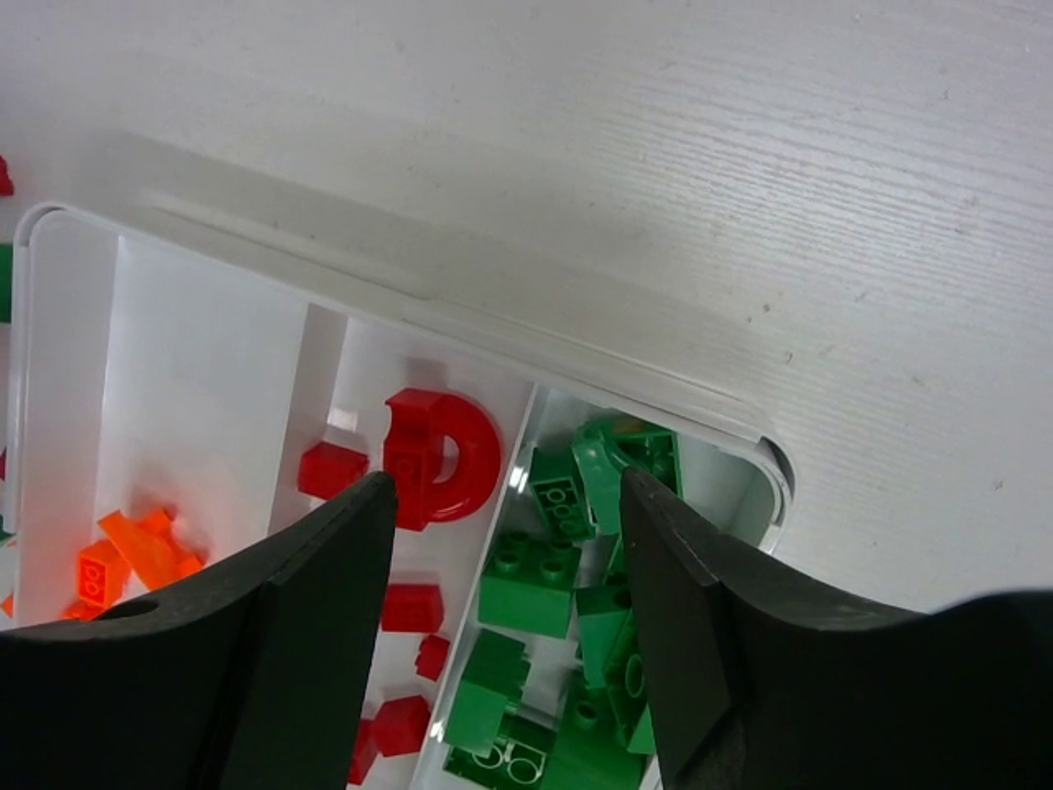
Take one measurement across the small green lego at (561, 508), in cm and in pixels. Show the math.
True span ~ 3.4 cm
Endpoints: (547, 451), (569, 539)
Span in the image = sqrt((569 - 547)**2 + (539 - 451)**2) = 91 px
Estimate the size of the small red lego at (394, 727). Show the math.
True span ~ 2.4 cm
Endpoints: (372, 732), (428, 721)
Span in the image = sqrt((428 - 372)**2 + (732 - 721)**2) = 57 px
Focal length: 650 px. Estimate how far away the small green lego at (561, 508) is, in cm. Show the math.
Distance from the camera = focal length * true span / span in the image = 650 * 3.4 / 91 = 24.3 cm
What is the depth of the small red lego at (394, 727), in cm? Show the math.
Distance from the camera = focal length * true span / span in the image = 650 * 2.4 / 57 = 27.4 cm
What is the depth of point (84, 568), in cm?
28.7
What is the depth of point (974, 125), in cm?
19.7
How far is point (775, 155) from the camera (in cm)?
20.9
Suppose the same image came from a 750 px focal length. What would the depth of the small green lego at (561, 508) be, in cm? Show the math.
Distance from the camera = focal length * true span / span in the image = 750 * 3.4 / 91 = 28.0 cm
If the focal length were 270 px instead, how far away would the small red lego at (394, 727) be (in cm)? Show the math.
Distance from the camera = focal length * true span / span in the image = 270 * 2.4 / 57 = 11.4 cm
